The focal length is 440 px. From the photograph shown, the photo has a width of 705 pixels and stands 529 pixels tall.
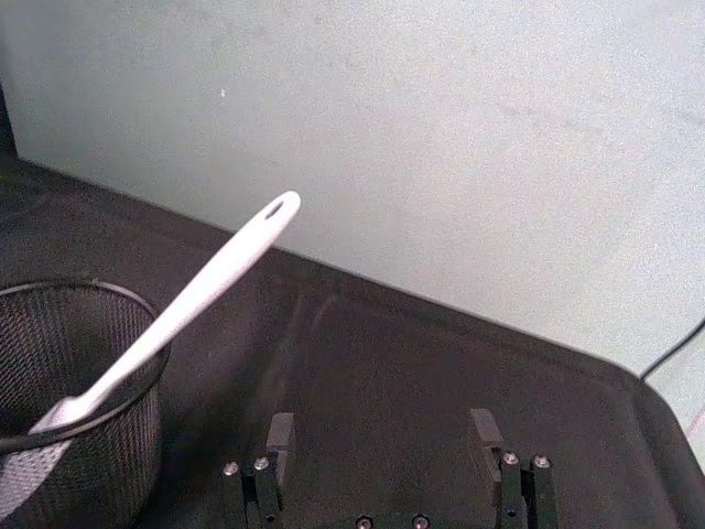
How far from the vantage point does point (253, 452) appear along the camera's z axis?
0.278 metres

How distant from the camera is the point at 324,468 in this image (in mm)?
280

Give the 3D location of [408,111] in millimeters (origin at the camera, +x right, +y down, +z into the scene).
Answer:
(83, -227, 640)

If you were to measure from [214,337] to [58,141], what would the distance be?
2.355 feet

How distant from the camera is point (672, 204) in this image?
62.8cm

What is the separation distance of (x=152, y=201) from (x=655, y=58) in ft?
2.726

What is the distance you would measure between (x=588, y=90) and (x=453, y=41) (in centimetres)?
19.3

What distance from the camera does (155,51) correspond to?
67.8 centimetres

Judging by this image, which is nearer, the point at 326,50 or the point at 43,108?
the point at 326,50

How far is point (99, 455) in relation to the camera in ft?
0.561

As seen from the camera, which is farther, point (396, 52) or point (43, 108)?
point (43, 108)

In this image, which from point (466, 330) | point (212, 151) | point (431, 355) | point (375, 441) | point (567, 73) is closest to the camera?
point (375, 441)

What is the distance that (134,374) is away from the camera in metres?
0.186

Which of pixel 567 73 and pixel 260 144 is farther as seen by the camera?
pixel 260 144

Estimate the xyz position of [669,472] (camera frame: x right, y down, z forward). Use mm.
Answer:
(243, 159, 329)

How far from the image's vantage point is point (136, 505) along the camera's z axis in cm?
22.1

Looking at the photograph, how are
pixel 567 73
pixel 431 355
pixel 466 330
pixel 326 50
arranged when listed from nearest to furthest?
pixel 431 355, pixel 466 330, pixel 567 73, pixel 326 50

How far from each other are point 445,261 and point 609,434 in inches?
17.12

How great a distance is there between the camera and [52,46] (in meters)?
0.716

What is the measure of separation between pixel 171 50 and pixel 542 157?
59.0 cm

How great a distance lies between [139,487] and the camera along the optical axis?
0.214 m

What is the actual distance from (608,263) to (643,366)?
0.241 m

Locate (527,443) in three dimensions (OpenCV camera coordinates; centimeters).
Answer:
(13.2, 13.5, 32.5)
